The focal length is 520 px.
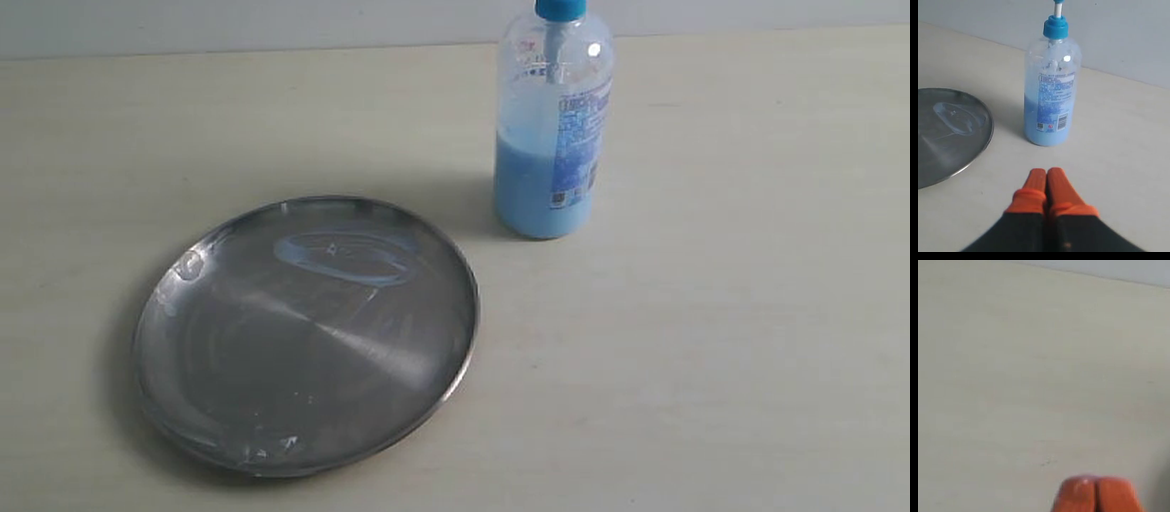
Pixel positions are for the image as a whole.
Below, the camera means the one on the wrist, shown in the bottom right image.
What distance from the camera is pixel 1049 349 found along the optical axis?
1.651 ft

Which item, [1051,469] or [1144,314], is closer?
[1051,469]

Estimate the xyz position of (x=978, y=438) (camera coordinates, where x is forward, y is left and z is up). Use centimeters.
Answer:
(39.0, 4.7, -3.9)

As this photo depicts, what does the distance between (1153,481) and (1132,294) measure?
31.7 cm

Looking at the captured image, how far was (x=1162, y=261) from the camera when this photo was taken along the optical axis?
641 millimetres

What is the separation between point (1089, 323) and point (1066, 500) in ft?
1.522

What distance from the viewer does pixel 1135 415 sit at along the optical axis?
0.432 metres

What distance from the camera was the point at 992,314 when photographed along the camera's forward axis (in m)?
0.547

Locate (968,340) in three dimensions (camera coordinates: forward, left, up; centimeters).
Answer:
(50.0, 7.1, 4.2)

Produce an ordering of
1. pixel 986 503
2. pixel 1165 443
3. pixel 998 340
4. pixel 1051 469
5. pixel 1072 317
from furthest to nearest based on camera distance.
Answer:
pixel 1072 317, pixel 998 340, pixel 1165 443, pixel 1051 469, pixel 986 503

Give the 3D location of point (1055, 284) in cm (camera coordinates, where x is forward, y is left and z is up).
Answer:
(62.5, -1.3, 12.1)

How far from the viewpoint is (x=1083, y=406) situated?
435 millimetres

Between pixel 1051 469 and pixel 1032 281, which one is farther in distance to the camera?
pixel 1032 281

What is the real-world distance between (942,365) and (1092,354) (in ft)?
0.461

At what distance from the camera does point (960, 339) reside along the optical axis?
500 mm

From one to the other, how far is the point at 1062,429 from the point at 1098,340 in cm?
15.1

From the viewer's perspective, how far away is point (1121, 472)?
37.5 centimetres

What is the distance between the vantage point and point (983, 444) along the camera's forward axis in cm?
38.6

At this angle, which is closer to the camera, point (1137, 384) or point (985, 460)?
point (985, 460)

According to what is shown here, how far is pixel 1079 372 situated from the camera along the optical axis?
1.562ft

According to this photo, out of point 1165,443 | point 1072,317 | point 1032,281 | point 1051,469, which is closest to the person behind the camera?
point 1051,469

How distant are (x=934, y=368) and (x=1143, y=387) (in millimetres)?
184

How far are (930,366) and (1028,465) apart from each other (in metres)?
0.143
